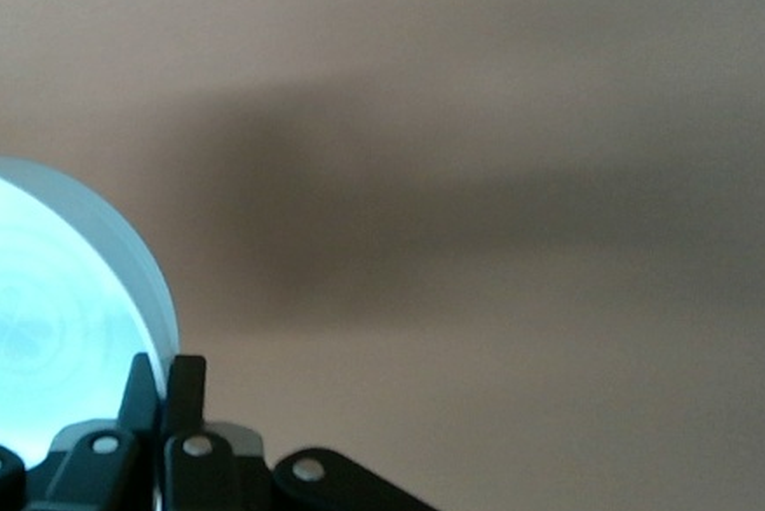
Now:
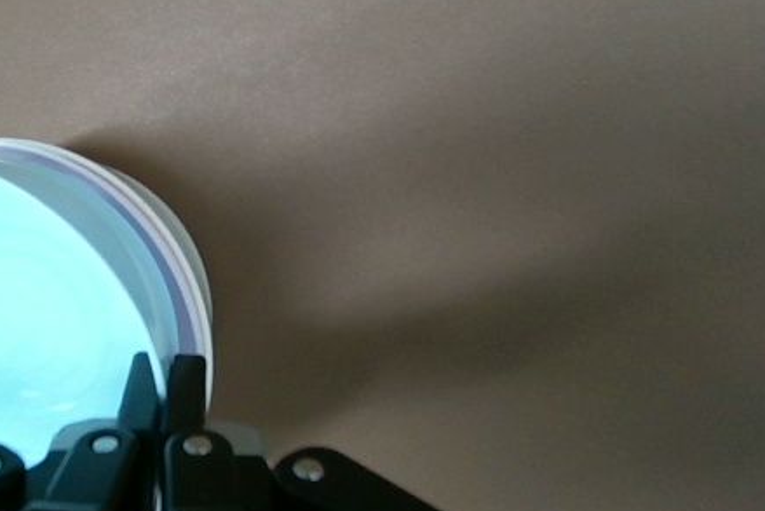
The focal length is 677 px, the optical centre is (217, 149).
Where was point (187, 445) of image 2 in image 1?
on the gripper
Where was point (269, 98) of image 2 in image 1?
out of view
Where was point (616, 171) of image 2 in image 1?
hidden
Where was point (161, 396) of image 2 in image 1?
on the gripper
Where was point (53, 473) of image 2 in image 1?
on the gripper
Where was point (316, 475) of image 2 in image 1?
on the gripper
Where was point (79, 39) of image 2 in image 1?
out of view
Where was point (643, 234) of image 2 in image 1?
hidden
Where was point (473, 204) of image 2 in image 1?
out of view
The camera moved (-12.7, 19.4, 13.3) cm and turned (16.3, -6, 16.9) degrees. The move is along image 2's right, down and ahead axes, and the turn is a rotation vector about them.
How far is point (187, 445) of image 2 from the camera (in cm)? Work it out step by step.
In image 1: it moves with the camera, so can't triangulate
Estimated depth ≈ 11.7 cm
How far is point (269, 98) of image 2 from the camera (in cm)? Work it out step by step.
In image 1: out of view, so can't triangulate
Estimated depth ≈ 21.8 cm
